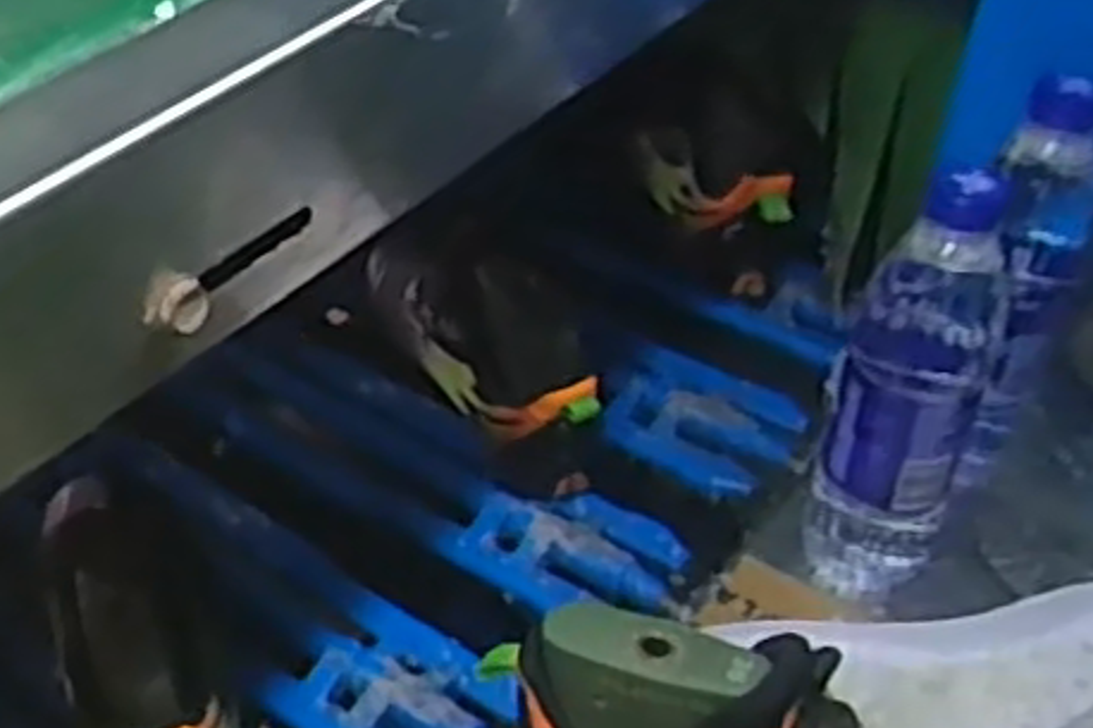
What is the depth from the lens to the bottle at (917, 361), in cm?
70.9
